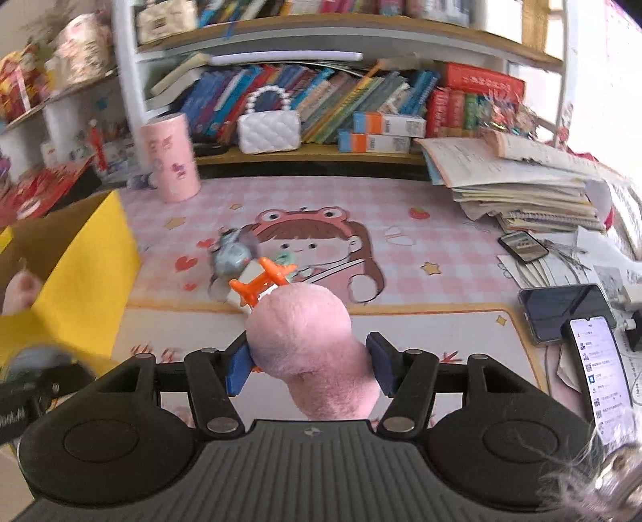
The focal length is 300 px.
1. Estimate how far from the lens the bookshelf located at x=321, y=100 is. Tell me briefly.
From the lens, the bookshelf located at x=321, y=100 is about 22.2 inches away.
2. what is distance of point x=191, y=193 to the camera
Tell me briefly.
The camera sees point x=191, y=193 at a depth of 21.0 inches.
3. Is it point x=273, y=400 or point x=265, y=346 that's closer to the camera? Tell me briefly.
The nearer to the camera, of point x=273, y=400 and point x=265, y=346, is point x=265, y=346.
